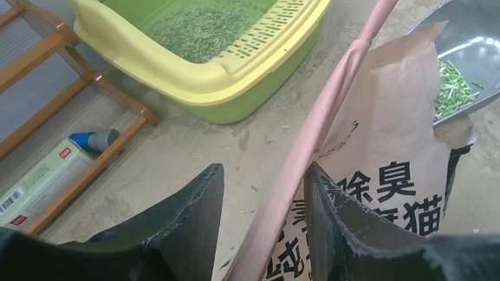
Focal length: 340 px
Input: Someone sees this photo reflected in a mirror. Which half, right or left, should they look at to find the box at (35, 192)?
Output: Right
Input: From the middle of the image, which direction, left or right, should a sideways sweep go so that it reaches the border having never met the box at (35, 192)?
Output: Right
